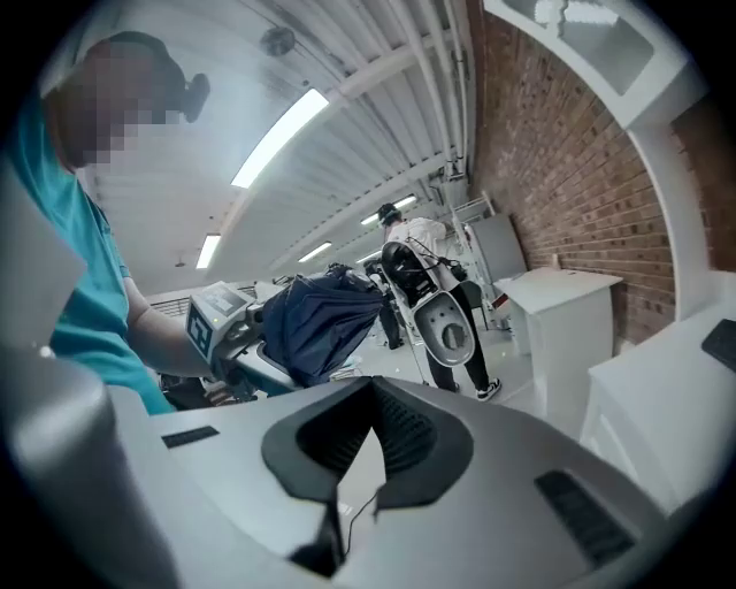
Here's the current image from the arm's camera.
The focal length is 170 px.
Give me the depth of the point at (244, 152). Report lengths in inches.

49.7 inches

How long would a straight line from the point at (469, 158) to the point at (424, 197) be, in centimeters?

175.3 centimeters

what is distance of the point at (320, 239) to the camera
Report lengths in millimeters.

4113 millimeters

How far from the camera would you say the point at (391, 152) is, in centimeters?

210.4 centimeters

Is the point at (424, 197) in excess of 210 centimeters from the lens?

Yes

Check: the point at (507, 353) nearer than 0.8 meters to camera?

No

